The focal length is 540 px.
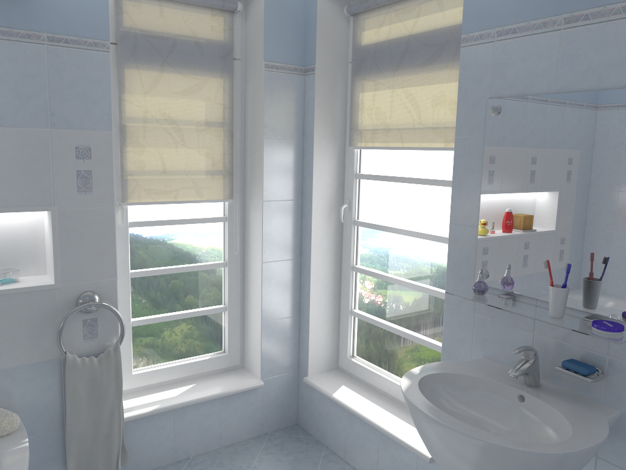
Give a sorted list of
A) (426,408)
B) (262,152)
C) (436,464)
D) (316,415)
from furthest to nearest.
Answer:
(316,415) → (262,152) → (436,464) → (426,408)

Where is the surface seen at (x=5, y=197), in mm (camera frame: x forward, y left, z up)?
(2194, 1245, 152)

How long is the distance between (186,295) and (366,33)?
1659 millimetres

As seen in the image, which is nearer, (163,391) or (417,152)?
(417,152)

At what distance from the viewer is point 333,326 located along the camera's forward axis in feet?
10.3

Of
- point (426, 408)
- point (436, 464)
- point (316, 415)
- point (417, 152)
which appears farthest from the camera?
point (316, 415)

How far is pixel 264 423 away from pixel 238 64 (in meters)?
1.98

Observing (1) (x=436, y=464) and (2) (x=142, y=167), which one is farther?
(2) (x=142, y=167)

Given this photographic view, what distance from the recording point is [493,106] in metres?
1.94

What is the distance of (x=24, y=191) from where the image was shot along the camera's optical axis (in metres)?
2.23

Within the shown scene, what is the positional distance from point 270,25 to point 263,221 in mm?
1006

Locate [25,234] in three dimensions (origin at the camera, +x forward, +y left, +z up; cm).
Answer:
(243, 129, 0)

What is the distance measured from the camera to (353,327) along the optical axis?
10.0 feet

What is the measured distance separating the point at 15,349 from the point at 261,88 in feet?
5.47

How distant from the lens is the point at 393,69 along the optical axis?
2606mm

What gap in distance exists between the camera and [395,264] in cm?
273

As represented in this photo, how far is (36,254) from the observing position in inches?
97.1

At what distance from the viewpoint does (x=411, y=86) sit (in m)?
2.51

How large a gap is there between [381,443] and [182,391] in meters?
1.06

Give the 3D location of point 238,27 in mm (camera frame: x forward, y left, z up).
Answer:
(2805, 387, 1071)

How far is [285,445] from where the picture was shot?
299cm

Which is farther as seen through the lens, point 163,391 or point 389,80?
point 163,391

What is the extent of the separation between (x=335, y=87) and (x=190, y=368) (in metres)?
1.72
